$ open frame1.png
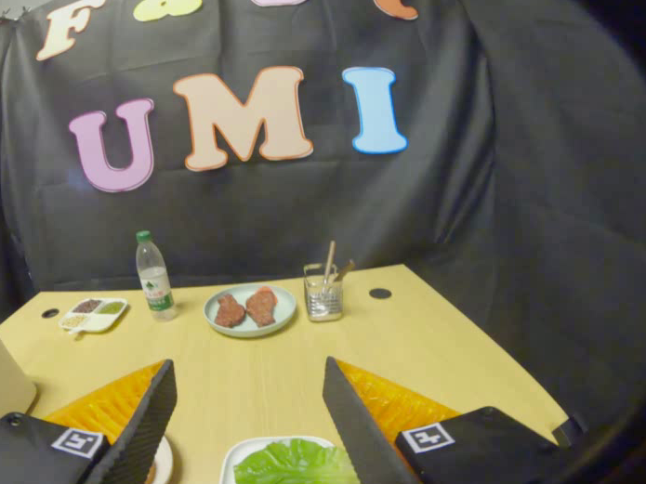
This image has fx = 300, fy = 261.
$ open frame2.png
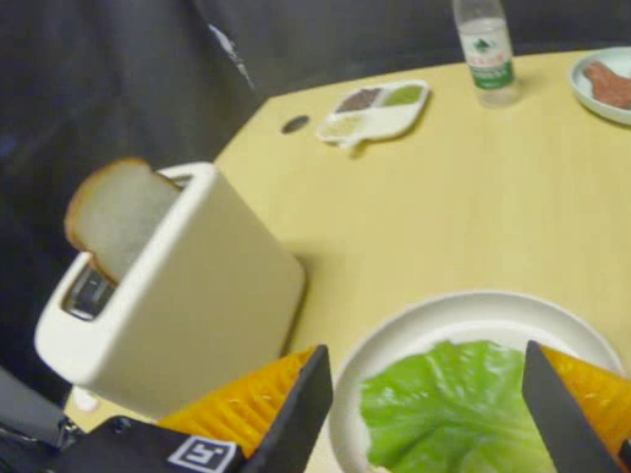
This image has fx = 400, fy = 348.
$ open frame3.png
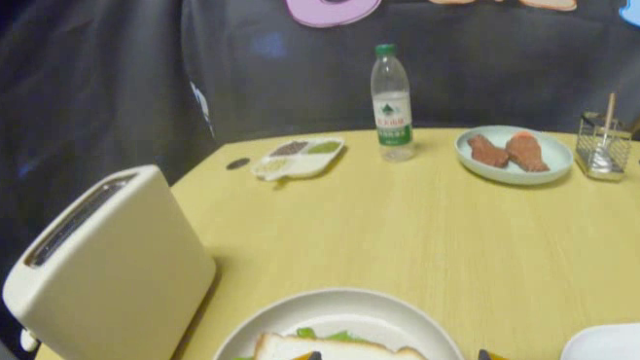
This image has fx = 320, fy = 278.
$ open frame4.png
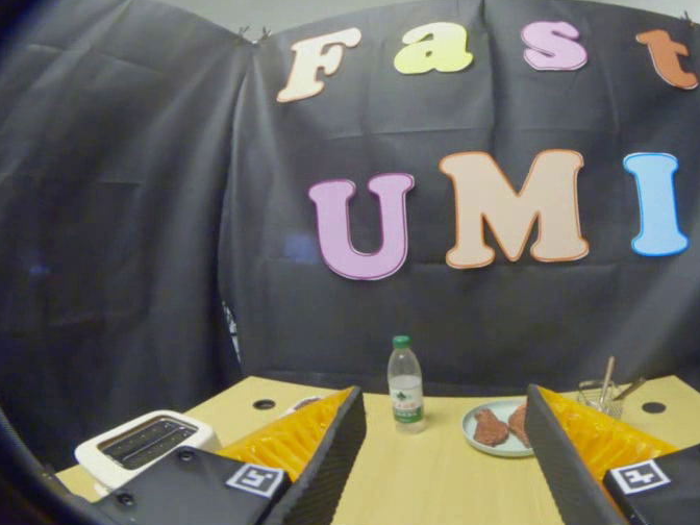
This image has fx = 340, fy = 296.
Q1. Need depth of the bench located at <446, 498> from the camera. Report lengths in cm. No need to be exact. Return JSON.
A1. {"answer_cm": 39}

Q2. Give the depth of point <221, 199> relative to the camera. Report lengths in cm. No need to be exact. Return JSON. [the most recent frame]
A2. {"answer_cm": 112}

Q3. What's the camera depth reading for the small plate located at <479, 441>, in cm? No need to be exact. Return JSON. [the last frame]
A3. {"answer_cm": 51}

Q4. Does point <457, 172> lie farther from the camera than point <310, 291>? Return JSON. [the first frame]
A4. {"answer": true}

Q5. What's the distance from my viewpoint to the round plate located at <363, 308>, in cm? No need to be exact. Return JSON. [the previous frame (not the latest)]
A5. {"answer_cm": 26}

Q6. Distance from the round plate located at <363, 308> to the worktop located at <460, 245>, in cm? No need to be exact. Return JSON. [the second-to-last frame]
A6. {"answer_cm": 15}

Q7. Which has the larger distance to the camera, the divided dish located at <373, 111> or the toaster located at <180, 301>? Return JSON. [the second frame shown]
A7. {"answer": "divided dish"}

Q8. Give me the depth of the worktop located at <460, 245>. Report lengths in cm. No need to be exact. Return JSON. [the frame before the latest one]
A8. {"answer_cm": 33}

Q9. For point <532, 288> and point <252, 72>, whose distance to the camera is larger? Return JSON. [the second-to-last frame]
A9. {"answer": "point <252, 72>"}

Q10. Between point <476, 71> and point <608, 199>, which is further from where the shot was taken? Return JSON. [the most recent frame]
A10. {"answer": "point <476, 71>"}

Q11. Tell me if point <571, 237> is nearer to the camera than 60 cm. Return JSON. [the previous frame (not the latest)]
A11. {"answer": true}

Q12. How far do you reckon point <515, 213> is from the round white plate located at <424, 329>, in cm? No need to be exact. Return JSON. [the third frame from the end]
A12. {"answer_cm": 17}

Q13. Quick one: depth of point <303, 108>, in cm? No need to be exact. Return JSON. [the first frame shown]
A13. {"answer_cm": 84}

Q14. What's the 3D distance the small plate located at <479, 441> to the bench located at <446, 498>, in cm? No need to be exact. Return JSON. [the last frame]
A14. {"answer_cm": 17}

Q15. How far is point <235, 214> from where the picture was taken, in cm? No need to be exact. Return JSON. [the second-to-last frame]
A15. {"answer_cm": 50}

